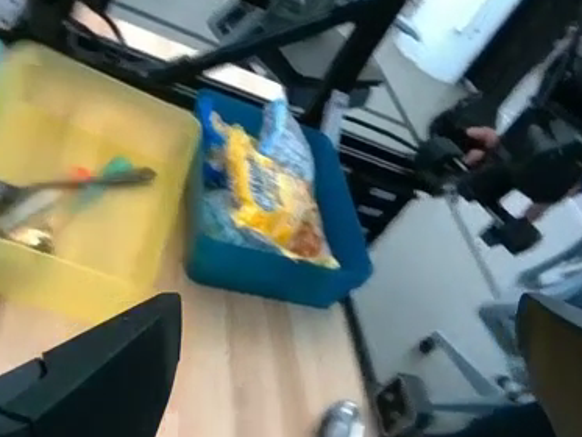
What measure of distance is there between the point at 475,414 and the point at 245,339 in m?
1.46

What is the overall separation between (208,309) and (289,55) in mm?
1406

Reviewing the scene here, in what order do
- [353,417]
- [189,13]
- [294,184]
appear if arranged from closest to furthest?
[353,417], [294,184], [189,13]

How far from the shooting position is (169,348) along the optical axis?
9.9 cm

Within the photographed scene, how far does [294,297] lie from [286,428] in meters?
0.14

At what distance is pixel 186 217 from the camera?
519mm

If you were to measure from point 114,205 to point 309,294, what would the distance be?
0.21 meters

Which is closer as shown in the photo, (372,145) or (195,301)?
(195,301)

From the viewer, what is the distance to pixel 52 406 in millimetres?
62

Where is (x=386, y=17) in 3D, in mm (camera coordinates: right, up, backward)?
(120, 251, -631)

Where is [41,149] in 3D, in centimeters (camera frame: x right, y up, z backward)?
(-24.4, 6.8, -50.2)

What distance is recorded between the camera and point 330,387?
467 mm

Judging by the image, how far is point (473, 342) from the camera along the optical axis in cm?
207.1

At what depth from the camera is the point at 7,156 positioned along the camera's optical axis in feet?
1.56

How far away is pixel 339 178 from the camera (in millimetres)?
607

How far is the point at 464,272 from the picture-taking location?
8.043 ft

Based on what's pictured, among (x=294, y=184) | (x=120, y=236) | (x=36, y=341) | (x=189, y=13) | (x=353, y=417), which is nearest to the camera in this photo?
(x=36, y=341)

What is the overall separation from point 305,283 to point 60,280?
0.728 ft

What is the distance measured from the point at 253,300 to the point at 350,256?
0.11m

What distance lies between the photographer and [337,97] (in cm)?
70.5

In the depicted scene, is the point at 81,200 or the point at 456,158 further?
the point at 456,158

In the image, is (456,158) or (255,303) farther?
(456,158)

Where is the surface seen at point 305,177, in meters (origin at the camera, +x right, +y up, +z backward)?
(0.016, 0.046, -0.573)
